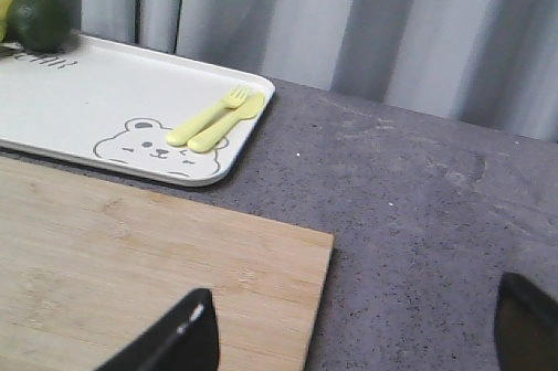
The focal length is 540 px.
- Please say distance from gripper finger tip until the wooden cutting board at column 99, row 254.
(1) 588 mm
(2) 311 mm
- (2)
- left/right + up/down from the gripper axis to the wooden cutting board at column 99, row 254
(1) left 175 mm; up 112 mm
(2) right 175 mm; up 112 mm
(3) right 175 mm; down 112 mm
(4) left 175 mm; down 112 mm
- (4)
